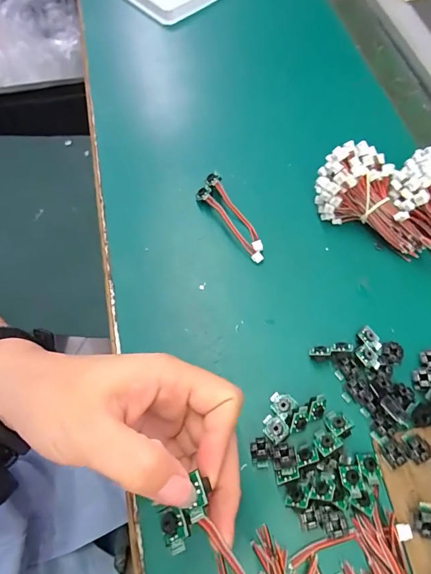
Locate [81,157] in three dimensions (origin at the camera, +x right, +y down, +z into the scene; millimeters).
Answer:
(-261, -255, 756)

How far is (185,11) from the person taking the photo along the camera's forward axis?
1.518 ft

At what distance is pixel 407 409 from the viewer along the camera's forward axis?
24.6 centimetres

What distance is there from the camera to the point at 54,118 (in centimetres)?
79.0

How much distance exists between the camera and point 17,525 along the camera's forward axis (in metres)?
0.252

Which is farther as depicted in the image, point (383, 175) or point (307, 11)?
point (307, 11)

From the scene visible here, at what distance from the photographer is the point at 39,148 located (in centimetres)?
77.2

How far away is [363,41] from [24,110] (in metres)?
0.670

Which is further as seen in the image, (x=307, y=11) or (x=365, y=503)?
(x=307, y=11)

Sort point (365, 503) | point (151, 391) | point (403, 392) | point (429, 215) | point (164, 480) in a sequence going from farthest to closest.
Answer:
1. point (429, 215)
2. point (403, 392)
3. point (365, 503)
4. point (151, 391)
5. point (164, 480)

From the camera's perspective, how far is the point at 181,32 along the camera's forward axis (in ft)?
1.538

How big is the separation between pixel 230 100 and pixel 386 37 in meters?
0.211

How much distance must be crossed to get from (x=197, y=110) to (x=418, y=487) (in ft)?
1.731

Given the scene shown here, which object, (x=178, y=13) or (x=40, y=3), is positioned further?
(x=40, y=3)

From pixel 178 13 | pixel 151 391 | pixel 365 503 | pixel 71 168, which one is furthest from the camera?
pixel 71 168

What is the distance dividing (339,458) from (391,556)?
55 millimetres

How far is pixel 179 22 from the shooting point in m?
0.461

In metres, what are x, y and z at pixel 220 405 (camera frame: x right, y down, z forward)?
(0.003, 0.056, 0.176)

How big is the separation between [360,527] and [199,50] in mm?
537

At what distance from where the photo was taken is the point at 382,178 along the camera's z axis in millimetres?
296

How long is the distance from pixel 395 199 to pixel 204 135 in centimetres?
38.9

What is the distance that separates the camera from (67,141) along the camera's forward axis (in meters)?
0.764

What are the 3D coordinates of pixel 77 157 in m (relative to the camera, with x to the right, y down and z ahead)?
(-0.271, -0.257, 0.758)
